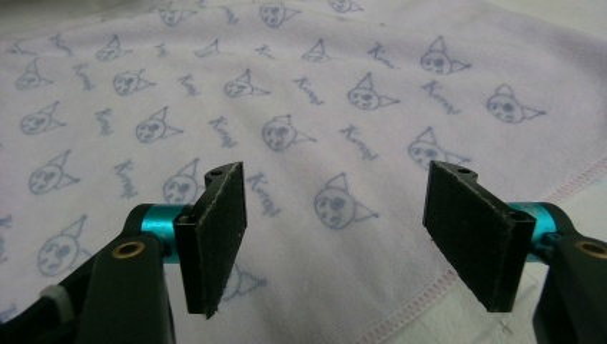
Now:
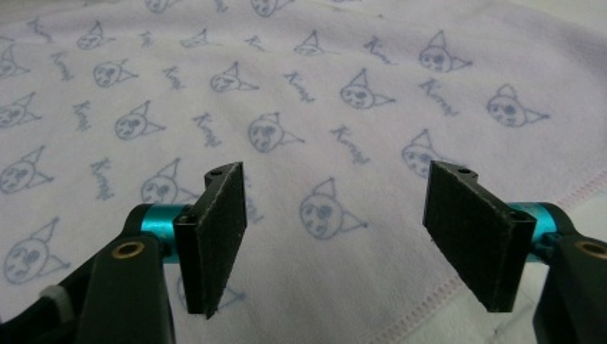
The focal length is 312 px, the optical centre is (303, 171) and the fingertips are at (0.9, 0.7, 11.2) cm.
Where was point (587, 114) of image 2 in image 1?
[582, 109]
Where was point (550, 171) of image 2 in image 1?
[548, 162]
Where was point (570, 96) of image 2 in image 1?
[565, 94]
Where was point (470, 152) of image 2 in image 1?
[472, 147]
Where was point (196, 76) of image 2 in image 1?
[211, 83]
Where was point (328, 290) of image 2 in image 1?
[344, 275]
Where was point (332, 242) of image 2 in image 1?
[346, 231]
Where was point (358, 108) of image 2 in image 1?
[365, 109]
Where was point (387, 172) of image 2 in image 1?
[395, 167]
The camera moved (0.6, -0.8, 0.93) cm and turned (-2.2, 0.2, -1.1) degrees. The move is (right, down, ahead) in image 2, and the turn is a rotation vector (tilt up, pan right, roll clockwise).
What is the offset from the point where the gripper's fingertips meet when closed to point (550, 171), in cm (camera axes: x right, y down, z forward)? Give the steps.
Same point in image 1: (548, 162)
Lens distortion: small
Without the rotation = (548, 162) rotated by (2.2, -0.2, 1.1) degrees = (547, 155)
Parallax in y = 155 - 171 = -16 px
Pixels from centre = 155 - 171 = -16 px
Depth = (focal length · move down - pixels from centre · move ahead) / parallax = (312 · (-0.8) - (-16) · 0.93) / (-16) = (-249.6 - (-14.88)) / (-16) = -234.72 / (-16) = 14.7 cm
Right of the camera ≈ 11.8 cm
Down from the camera ≈ 0.0 cm
Offset = (right, down, depth) - fingertips = (11.8, 0.0, 14.7) - (0.9, 0.7, 11.2) = (10.9, -0.7, 3.5) cm
Is that point where the fingertips would close? no
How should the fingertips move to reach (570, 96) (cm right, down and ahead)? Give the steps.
Same point in image 1: (565, 94)
Lens distortion: small
Without the rotation = (565, 94) rotated by (2.2, -0.2, 1.1) degrees = (567, 87)
Parallax in y = 87 - 96 = -9 px, too small to triangulate
Estimated depth ≈ 17.4 cm
Right of the camera ≈ 15.1 cm
Down from the camera ≈ -4.2 cm
Offset = (right, down, depth) - fingertips = (15.1, -4.2, 17.4) - (0.9, 0.7, 11.2) = (14.2, -4.9, 6.2) cm
Is that point where the fingertips would close? no
